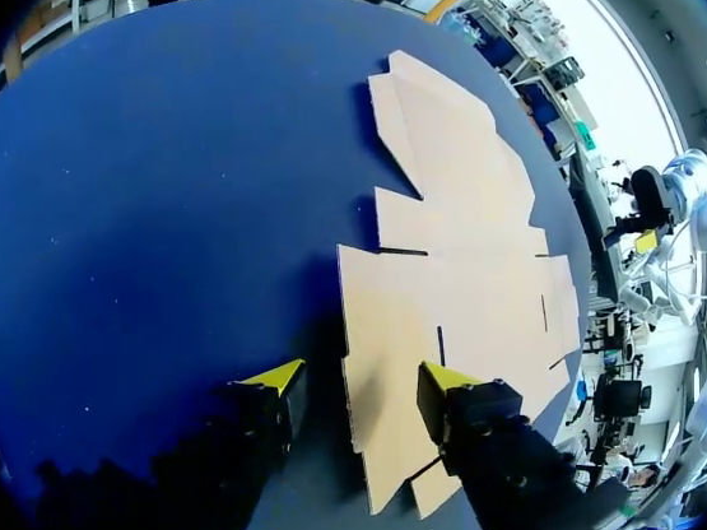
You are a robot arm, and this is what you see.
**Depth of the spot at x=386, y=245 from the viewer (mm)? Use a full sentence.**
The distance from the camera to the spot at x=386, y=245 is 154 millimetres.

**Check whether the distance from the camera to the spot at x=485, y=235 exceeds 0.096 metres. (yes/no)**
Yes

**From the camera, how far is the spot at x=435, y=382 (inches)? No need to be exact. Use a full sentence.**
The camera sees the spot at x=435, y=382 at a depth of 3 inches.

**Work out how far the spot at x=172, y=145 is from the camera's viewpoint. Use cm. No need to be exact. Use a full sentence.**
Measured from the camera, the spot at x=172, y=145 is 11 centimetres away.

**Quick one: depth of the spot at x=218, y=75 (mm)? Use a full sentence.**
Looking through the camera, the spot at x=218, y=75 is about 127 millimetres away.

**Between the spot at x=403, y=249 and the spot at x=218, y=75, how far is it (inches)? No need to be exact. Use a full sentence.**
The actual distance between the spot at x=218, y=75 and the spot at x=403, y=249 is close to 7 inches.

